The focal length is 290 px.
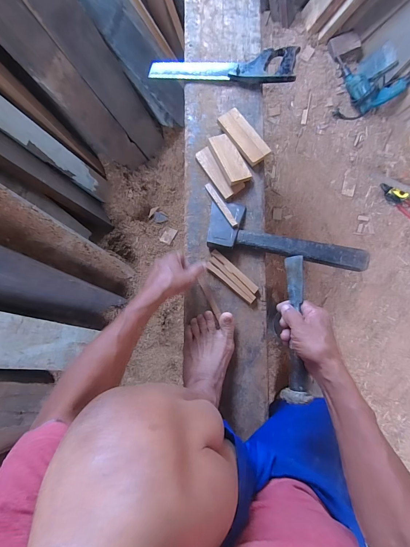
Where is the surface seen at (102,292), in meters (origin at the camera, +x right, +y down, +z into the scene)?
(-0.329, 0.060, 0.920)

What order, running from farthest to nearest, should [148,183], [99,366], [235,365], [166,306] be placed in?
[148,183] → [166,306] → [235,365] → [99,366]

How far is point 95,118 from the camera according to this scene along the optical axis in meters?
0.950

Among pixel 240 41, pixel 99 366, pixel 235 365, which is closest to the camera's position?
pixel 99 366

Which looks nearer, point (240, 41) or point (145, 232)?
point (240, 41)

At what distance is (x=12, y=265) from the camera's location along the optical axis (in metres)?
0.666

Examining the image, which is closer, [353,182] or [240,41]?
[240,41]

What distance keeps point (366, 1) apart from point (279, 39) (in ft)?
1.075

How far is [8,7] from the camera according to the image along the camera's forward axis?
669mm

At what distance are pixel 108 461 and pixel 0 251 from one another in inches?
24.23

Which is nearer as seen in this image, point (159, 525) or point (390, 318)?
point (159, 525)

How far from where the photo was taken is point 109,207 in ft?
3.532

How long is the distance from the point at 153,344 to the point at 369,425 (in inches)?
29.41

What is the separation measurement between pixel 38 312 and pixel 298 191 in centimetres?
106.9

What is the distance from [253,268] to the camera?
2.029ft

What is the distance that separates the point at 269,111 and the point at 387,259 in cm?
79.3

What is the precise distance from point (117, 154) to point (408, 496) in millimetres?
1169

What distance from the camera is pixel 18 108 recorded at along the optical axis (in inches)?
31.02

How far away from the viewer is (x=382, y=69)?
1.156 m

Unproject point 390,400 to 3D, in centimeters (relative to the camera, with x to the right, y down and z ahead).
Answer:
(71.2, 48.8, 110.7)

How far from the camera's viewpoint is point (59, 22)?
0.748 metres

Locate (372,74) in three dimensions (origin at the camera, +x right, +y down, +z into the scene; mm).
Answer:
(687, -815, 1181)

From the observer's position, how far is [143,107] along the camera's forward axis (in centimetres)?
108.8
